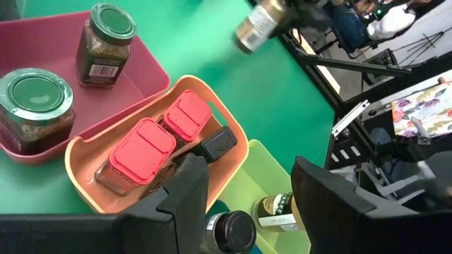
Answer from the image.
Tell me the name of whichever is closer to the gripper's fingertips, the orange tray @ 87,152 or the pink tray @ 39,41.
orange tray
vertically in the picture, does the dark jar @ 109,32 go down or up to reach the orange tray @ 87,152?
down
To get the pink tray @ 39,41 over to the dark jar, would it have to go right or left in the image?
right
